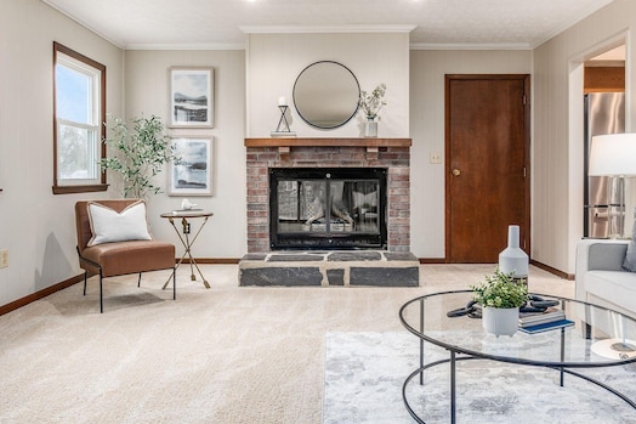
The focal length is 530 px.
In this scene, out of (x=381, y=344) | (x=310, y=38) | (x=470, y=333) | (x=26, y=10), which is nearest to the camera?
(x=470, y=333)

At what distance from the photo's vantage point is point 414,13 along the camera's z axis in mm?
4602

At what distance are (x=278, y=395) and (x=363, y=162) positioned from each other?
3229 mm

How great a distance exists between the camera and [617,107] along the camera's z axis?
4772mm

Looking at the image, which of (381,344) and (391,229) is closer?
(381,344)

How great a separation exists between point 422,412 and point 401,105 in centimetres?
354

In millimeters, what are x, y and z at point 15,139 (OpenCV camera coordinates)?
(-2179, -527, 3901)

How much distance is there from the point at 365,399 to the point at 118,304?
248 cm

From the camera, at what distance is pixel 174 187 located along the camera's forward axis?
579 centimetres

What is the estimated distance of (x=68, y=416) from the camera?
2.17 meters

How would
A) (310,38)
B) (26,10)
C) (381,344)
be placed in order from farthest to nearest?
(310,38), (26,10), (381,344)

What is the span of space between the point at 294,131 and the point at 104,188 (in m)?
1.97

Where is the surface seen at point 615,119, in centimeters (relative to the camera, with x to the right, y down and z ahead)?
(275, -85, 477)

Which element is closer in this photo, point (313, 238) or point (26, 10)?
point (26, 10)

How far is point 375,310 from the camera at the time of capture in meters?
3.78

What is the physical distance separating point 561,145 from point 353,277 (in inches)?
93.2

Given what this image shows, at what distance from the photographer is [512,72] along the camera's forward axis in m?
5.63

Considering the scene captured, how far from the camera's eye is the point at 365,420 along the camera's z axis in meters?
2.05

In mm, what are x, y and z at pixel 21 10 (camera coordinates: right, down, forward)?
(-2176, -1481, 3938)

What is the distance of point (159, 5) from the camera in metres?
4.43

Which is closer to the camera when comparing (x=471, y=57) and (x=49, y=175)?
(x=49, y=175)

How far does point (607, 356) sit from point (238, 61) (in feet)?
15.9

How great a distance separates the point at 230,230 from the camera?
5832 mm
